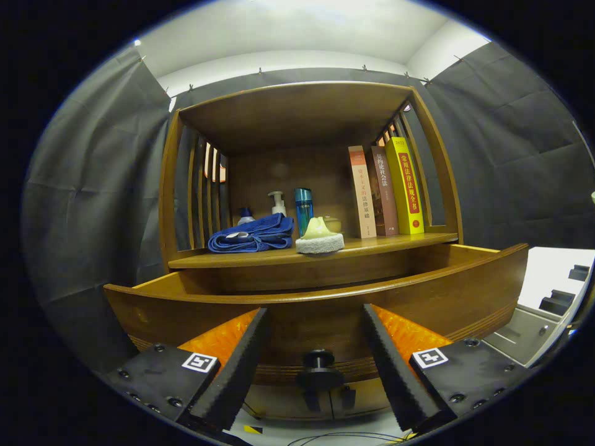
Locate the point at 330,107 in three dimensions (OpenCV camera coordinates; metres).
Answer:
(0.081, -0.360, 0.460)

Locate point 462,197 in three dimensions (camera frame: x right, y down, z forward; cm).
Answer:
(98.4, -18.9, 91.9)

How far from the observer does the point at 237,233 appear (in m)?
0.444

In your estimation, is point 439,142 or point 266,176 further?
point 266,176

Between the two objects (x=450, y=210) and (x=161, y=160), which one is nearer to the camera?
(x=450, y=210)

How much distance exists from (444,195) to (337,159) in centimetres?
46.2

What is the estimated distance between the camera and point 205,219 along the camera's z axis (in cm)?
52.8

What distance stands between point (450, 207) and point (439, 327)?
281 millimetres

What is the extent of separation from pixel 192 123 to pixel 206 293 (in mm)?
504

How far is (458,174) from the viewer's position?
3.069ft

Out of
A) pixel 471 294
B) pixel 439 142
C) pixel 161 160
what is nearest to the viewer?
pixel 471 294

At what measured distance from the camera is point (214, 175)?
61.0cm

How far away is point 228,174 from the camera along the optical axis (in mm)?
719

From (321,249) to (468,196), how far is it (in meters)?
1.207

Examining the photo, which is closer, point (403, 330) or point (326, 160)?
point (403, 330)

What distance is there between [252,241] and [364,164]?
0.373m

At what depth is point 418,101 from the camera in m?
0.334

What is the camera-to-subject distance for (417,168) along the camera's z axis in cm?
42.1

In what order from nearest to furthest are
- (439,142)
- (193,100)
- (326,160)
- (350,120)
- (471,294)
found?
(471,294) → (439,142) → (350,120) → (326,160) → (193,100)

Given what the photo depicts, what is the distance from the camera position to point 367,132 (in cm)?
61.9

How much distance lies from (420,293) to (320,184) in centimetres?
61.3

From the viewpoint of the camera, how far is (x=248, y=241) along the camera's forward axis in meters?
0.447

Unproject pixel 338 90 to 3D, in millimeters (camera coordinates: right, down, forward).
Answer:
(91, -367, 378)
